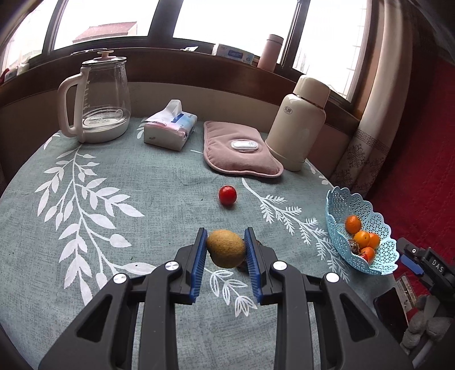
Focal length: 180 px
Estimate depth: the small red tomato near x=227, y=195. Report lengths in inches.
10.4 in

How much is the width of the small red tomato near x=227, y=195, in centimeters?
2.8 cm

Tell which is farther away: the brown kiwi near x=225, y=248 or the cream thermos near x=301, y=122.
the cream thermos

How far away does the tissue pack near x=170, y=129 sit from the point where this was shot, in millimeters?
332 mm

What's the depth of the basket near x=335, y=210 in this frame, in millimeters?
320 mm

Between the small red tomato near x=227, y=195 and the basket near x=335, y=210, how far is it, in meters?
0.242 m

